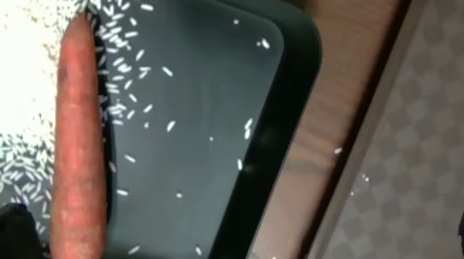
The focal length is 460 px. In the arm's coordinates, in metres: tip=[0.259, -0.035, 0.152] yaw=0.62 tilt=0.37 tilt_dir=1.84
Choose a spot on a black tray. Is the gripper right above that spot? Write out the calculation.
Black tray: at (237, 79)
Where the gripper would land: (205, 94)
Offset right in the image ≈ 0.017 m
Offset up in the image ≈ 0.009 m
Image right, in the arm's axes = (cos(yaw), sin(yaw)) = (cos(0.62), sin(0.62)) = (0.814, 0.581)
Image up, in the arm's axes = (-sin(yaw), cos(yaw)) = (-0.581, 0.814)
Move = offset right × image right + offset up × image up = 0.017 × (0.814, 0.581) + 0.009 × (-0.581, 0.814) = (0.009, 0.017) m
Target = tip + move = (0.259, -0.035) + (0.009, 0.017) = (0.268, -0.018) m
Distance to move = √(0.009² + 0.017²) = 0.019 m
Lined up (within 0.02 m)? 0.019 < 0.02, so yes
